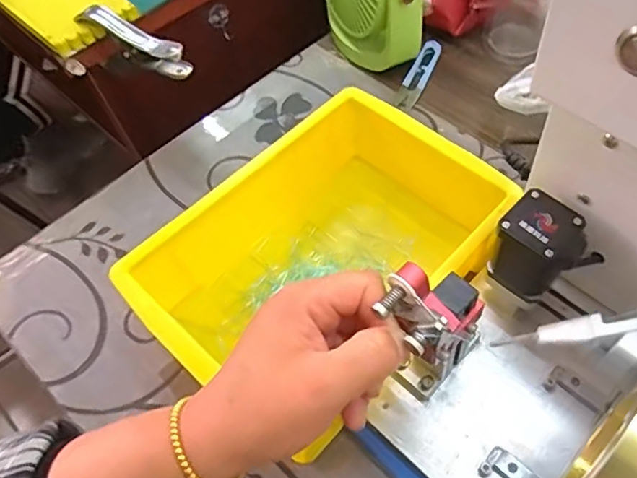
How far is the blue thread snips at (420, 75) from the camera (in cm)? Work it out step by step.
Edge pixels: (437, 41), (400, 109)
Real size ~ 8.2 cm
Size in pixels = sqrt((437 - 400)**2 + (109 - 41)**2) = 77 px
Focal length ~ 540 px
Depth = focal length * real size / size in pixels = 540 * 8.2 / 77 = 57.5 cm
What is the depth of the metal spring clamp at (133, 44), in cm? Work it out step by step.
Edge pixels: (77, 15), (193, 72)
Real size ~ 11.8 cm
Size in pixels = sqrt((193 - 77)**2 + (72 - 15)**2) = 129 px
Depth = focal length * real size / size in pixels = 540 * 11.8 / 129 = 49.4 cm
